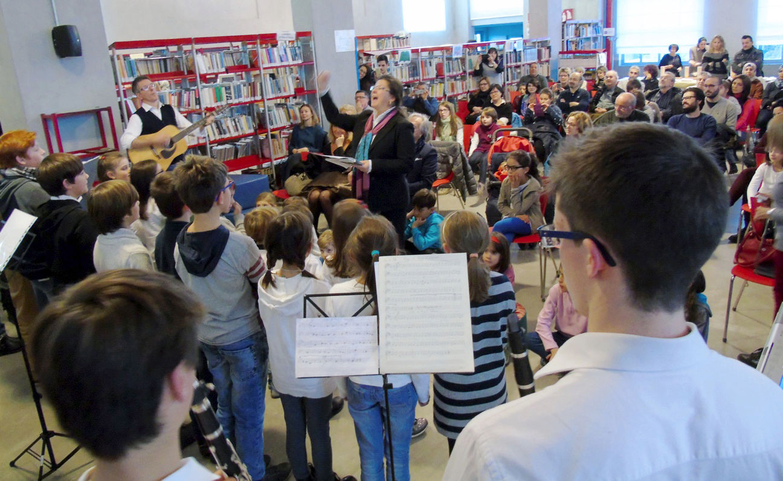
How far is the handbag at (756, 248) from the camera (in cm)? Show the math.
Edges: (762, 220), (762, 275)
True size parallel to the image plane ~ 31.7 cm
Size in the image = 275 - 220 = 55 px
Focal length ~ 590 px
Distance = focal length * true size / size in the image = 590 * 31.7 / 55 = 340.1 cm
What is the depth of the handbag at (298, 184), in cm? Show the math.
Edges: (305, 173), (287, 193)
True size parallel to the image plane ~ 27.5 cm
Size in the image = sqrt((305 - 287)**2 + (193 - 173)**2) = 27 px
Distance = focal length * true size / size in the image = 590 * 27.5 / 27 = 600.9 cm
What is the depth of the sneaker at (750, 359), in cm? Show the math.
Edges: (737, 357), (760, 357)
True size parallel to the image plane ~ 13.2 cm
Size in the image = 760 - 737 = 23 px
Distance = focal length * true size / size in the image = 590 * 13.2 / 23 = 338.6 cm
